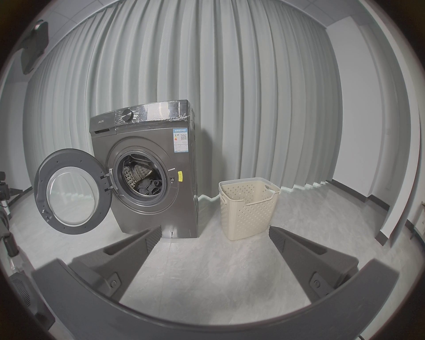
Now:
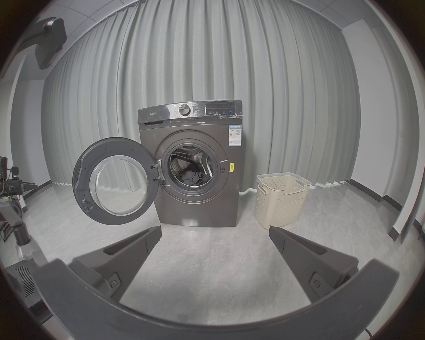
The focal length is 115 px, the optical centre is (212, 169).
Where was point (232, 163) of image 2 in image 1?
[180, 172]
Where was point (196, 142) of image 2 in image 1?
[141, 149]
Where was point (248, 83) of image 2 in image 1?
[215, 82]
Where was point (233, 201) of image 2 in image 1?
[190, 211]
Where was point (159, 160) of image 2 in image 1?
[110, 169]
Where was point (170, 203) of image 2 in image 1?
[126, 213]
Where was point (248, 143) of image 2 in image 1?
[215, 146]
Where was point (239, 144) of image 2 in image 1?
[186, 150]
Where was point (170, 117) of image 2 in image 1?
[115, 124]
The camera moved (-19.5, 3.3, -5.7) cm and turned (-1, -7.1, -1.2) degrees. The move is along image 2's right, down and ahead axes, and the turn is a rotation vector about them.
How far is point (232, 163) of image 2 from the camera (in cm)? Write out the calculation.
Same point in image 1: (180, 172)
Lens distortion: small
With the camera's turn undone = (180, 172) rotated by (1, 7.1, 1.2) degrees = (195, 169)
Shift in x = 195 - 232 = -37 px
Pixels from centre = 195 - 212 = -17 px
Depth = (focal length * move right - pixels from centre * move ahead) / shift = (115 * (-19.5) - (-17) * (-5.7)) / (-37) = (-2242.5 - 96.9) / (-37) = -2339.4 / (-37) = 63.2 cm
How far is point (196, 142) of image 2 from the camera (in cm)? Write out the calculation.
Same point in image 1: (141, 149)
Lens distortion: too large to triangulate
Depth by eye: about 60.5 cm
